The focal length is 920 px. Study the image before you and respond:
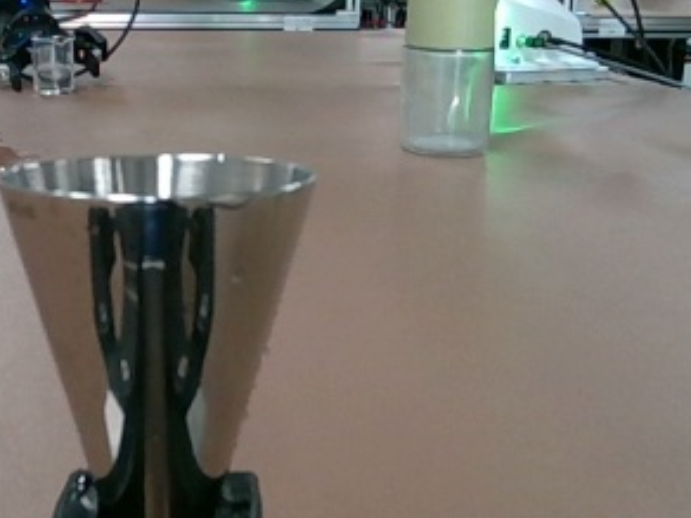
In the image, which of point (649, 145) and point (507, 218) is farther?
point (649, 145)

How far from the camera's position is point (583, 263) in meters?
0.49

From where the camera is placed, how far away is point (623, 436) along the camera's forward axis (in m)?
0.32

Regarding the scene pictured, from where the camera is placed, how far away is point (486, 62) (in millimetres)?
721

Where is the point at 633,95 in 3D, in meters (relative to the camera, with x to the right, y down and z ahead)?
(0.324, -0.189, 1.085)

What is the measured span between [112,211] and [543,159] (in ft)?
2.14

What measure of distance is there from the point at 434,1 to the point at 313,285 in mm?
345

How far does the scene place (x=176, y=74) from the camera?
3.788 ft

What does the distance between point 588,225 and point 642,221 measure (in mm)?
39

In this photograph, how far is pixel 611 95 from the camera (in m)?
1.08

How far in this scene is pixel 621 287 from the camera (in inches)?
18.16

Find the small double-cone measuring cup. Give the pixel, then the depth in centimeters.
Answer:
(155, 315), 10.9 centimeters

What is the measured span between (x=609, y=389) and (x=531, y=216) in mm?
236

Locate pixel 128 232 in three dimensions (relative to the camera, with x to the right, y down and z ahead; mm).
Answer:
(-25, -3, 105)

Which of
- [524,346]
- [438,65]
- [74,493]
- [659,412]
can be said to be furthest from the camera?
[438,65]

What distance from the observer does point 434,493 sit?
0.28m

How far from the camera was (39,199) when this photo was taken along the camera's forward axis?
4.21 inches

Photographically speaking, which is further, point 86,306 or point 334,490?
point 334,490
